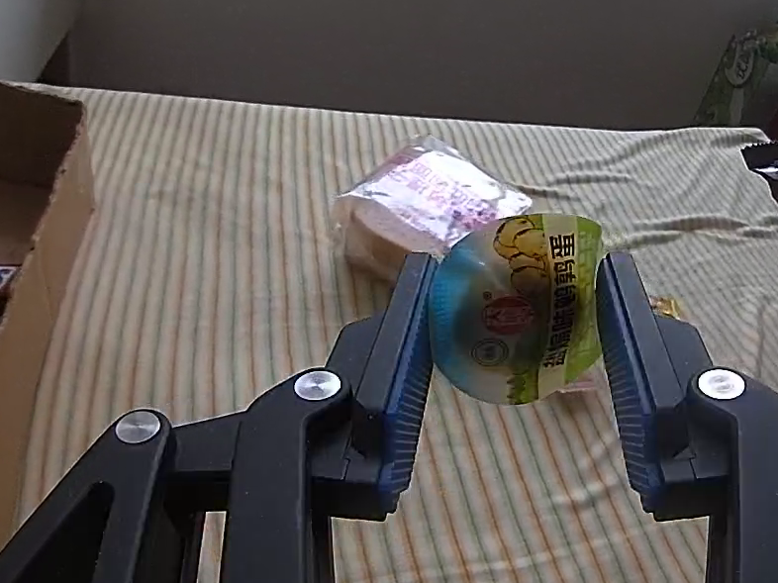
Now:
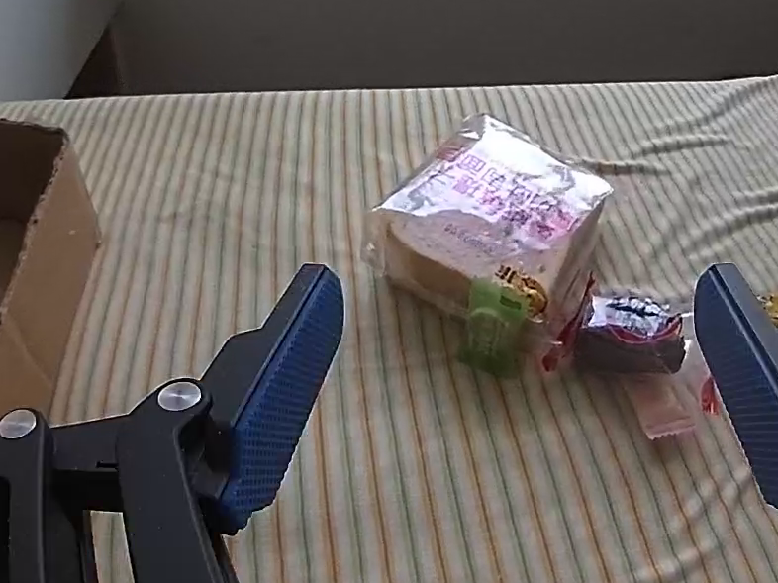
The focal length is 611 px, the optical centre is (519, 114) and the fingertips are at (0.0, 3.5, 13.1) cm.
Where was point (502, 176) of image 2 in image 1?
[445, 182]
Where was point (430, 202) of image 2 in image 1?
[386, 194]
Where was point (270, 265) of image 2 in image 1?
[246, 242]
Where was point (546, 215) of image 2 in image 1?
[480, 215]
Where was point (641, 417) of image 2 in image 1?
[553, 376]
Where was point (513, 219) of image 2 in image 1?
[452, 215]
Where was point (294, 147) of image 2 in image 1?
[264, 150]
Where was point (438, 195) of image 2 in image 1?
[394, 190]
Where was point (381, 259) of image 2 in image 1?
[343, 239]
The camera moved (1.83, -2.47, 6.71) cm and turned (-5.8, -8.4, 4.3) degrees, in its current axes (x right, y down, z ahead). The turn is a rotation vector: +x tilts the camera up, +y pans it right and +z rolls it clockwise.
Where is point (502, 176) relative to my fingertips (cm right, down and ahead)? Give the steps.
In image 1: (445, 182)
Lens distortion: small
With the camera's turn undone = (445, 182) rotated by (5.8, 8.4, -4.3) degrees = (538, 122)
Shift in y = 122 - 176 = -54 px
Pixels from centre = 122 - 114 = 8 px
Depth = (focal length * move down - pixels from centre * move ahead) / shift = (611 * (-2.47) - 8 * 6.71) / (-54) = (-1509.17 - 53.68) / (-54) = -1562.85 / (-54) = 28.9 cm
Right of the camera = (x - centre x) * depth / focal length = (502 - 519) * 28.9 / 611 = -0.8 cm
Down from the camera = (y - centre y) * depth / focal length = (176 - 114) * 28.9 / 611 = 2.9 cm
From the fingertips = (right, down, depth) - fingertips = (-0.8, 2.9, 28.9) - (0.0, 3.5, 13.1) = (-0.8, -0.6, 15.8) cm
Is that point where the fingertips would close? no
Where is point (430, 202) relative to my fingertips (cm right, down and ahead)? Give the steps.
In image 1: (386, 194)
Lens distortion: small
With the camera's turn undone = (386, 194) rotated by (5.8, 8.4, -4.3) degrees = (482, 137)
Shift in y = 137 - 202 = -65 px
Pixels from centre = 137 - 114 = 23 px
Depth = (focal length * move down - pixels from centre * move ahead) / shift = (611 * (-2.47) - 23 * 6.71) / (-65) = (-1509.17 - 154.33) / (-65) = -1663.5 / (-65) = 25.6 cm
Right of the camera = (x - centre x) * depth / focal length = (430 - 519) * 25.6 / 611 = -3.7 cm
Down from the camera = (y - centre y) * depth / focal length = (202 - 114) * 25.6 / 611 = 3.7 cm
From the fingertips = (right, down, depth) - fingertips = (-3.7, 3.7, 25.6) - (0.0, 3.5, 13.1) = (-3.7, 0.2, 12.5) cm
Is that point where the fingertips would close? no
